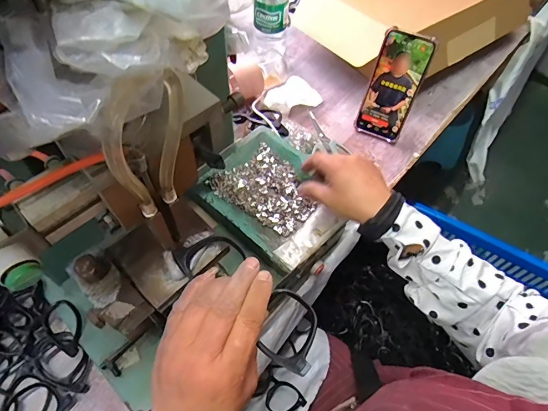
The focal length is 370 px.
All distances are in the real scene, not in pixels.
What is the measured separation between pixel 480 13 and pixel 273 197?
1.951 feet

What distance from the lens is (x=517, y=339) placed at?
0.337 metres

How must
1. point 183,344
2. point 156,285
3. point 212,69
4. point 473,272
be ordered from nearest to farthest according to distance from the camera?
point 183,344 < point 156,285 < point 473,272 < point 212,69

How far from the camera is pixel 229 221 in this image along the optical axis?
0.466 m

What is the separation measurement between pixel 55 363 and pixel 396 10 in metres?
1.135

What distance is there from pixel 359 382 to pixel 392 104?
427 mm

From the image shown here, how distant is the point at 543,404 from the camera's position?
8.79 inches

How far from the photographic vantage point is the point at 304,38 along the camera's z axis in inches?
29.85

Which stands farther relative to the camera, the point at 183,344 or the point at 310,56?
the point at 310,56

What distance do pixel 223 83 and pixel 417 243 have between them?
28.4 centimetres

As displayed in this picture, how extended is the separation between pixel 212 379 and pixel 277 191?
11.80 inches

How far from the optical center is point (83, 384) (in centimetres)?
41.9

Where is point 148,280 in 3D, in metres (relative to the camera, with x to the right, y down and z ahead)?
(-0.103, 0.062, 0.307)

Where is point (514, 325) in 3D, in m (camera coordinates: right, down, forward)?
(0.228, 0.114, 0.347)

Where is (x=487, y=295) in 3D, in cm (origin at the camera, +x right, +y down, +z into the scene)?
(21.4, 9.0, 36.8)

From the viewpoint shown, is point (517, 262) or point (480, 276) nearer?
point (480, 276)

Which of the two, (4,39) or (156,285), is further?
(156,285)

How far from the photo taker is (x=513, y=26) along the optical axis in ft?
2.631

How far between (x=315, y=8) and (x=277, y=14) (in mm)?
151

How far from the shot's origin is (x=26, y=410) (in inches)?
16.04

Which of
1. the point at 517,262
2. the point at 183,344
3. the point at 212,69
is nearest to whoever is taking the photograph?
the point at 183,344

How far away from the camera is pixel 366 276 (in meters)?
0.847

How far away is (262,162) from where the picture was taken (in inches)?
20.83
